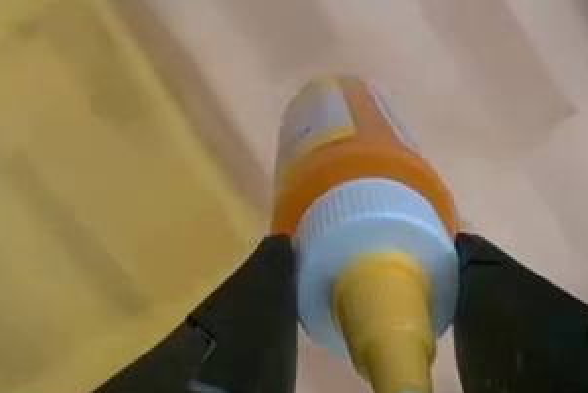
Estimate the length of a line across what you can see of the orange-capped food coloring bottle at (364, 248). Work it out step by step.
Actual size: about 2.4 cm
Edge pixels: (296, 248), (454, 248)
Apparent size = 454 - 296 = 158 px
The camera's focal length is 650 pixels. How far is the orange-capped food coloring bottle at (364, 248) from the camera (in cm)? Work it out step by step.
Depth = focal length * actual size / apparent size = 650 * 2.4 / 158 = 9.9 cm
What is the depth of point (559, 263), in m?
0.38
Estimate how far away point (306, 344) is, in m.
0.38
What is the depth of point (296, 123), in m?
0.15
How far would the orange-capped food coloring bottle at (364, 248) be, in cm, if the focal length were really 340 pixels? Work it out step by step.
Depth = focal length * actual size / apparent size = 340 * 2.4 / 158 = 5.2 cm
